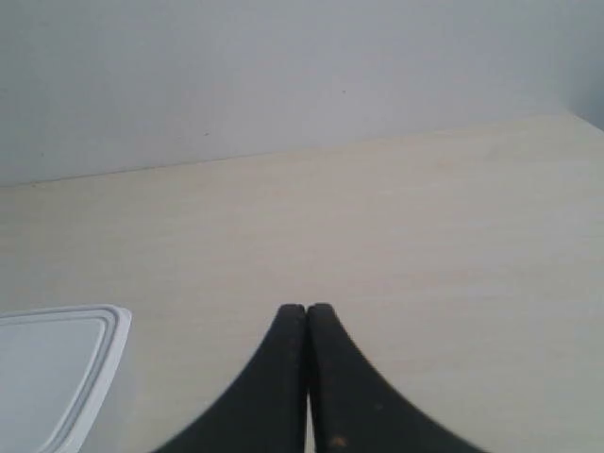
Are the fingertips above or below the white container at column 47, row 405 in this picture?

The fingertips appear above the white container at column 47, row 405 in the picture.

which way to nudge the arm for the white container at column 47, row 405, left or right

From what I can see, left.

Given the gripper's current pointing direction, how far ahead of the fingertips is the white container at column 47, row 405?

12 cm more.

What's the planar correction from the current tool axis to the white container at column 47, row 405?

The gripper should go 15 cm to the left and 13 cm down.

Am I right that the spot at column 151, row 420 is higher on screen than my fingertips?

No.

